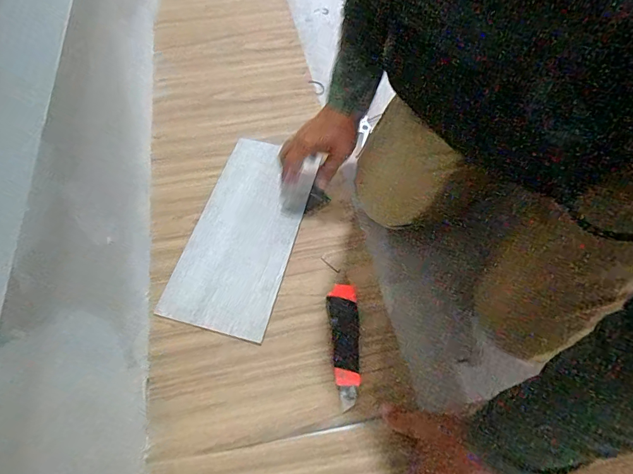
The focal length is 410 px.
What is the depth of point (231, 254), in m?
0.609
